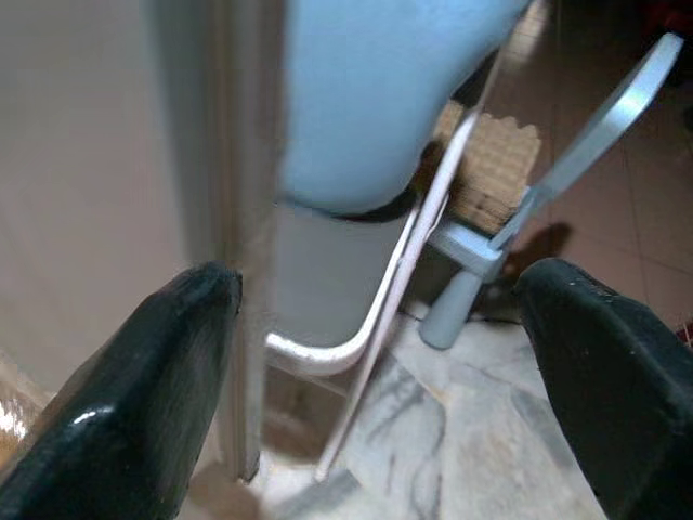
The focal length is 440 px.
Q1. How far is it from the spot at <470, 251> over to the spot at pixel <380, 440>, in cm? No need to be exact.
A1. 39 centimetres

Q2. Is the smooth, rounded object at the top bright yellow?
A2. No, it is light blue.

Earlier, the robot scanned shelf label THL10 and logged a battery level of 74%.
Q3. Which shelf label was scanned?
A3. The scanned shelf label was THL10.

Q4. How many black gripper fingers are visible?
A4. Two black fingers.

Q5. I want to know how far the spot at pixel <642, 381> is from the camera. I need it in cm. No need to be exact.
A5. 6 centimetres

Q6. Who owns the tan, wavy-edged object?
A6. Can't tell from the photo.

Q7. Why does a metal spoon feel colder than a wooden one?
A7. Metal conducts heat away from your hand faster than wood does.

